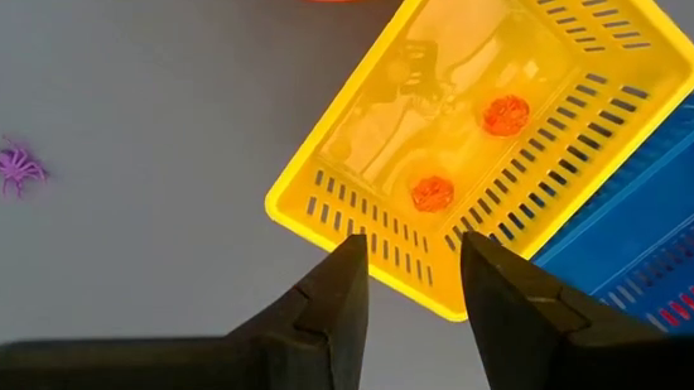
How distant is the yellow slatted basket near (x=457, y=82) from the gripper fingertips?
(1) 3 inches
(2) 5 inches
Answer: 2
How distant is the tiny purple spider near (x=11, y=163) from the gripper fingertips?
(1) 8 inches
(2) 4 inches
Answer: 1
